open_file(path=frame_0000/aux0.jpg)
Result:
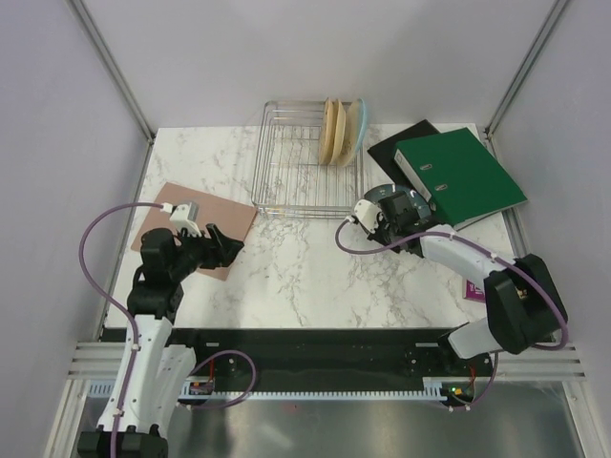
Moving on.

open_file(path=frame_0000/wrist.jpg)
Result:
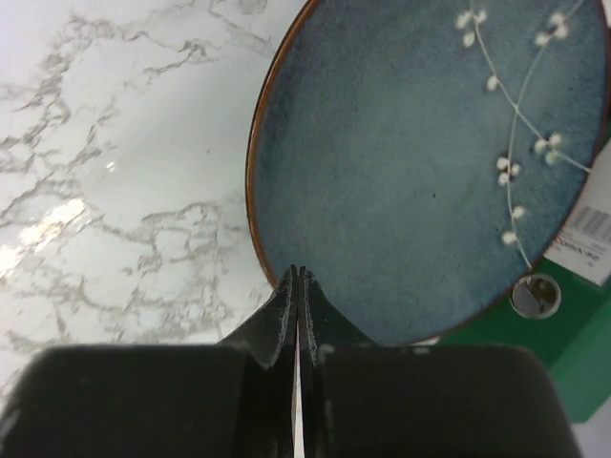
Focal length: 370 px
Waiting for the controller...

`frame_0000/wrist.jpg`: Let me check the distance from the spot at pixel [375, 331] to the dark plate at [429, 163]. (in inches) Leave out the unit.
3.9
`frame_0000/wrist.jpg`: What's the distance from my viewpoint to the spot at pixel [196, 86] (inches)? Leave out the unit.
5.9
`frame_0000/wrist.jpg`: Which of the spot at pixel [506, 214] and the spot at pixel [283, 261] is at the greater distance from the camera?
spot at pixel [506, 214]
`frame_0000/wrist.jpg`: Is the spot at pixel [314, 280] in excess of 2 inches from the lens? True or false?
True
